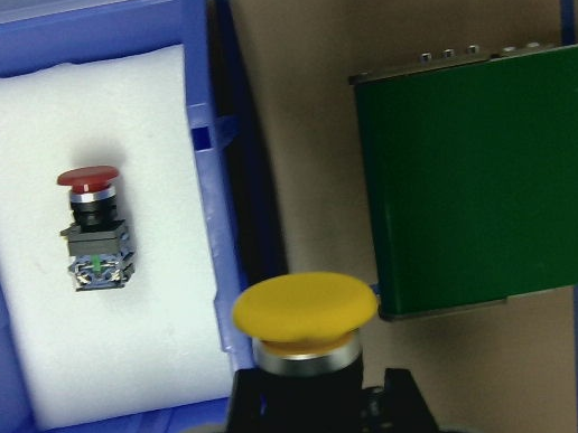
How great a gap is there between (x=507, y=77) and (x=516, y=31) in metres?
0.076

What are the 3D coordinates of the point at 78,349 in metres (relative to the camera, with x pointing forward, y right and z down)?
(0.379, -0.153, 0.097)

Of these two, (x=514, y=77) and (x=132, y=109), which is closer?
(x=514, y=77)

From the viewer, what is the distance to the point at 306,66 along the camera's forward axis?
36.4cm

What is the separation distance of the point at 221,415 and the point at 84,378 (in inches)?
4.17

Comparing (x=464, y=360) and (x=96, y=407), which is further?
(x=464, y=360)

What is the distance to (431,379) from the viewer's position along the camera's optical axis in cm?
41.9

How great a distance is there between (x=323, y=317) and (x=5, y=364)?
31.6 cm

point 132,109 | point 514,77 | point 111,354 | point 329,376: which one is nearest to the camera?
point 329,376

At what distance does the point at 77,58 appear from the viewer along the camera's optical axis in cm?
34.0

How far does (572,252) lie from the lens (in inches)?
13.22

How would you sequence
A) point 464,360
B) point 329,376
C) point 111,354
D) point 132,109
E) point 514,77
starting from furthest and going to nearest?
point 464,360 > point 111,354 > point 132,109 > point 514,77 > point 329,376

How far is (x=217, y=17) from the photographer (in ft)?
1.156

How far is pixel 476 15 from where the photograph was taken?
0.361 m

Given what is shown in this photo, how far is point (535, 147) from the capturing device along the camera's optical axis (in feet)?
1.057

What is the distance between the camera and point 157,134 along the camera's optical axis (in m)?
0.351

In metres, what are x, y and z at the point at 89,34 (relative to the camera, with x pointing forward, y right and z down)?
(0.315, -0.122, -0.111)

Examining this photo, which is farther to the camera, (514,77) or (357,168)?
(357,168)

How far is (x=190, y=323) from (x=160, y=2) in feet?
0.704

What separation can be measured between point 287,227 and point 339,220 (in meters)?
0.040

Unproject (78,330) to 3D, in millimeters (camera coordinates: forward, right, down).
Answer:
(376, -152, 83)

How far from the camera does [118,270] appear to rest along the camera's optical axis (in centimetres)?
33.8

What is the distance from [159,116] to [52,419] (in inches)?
9.51
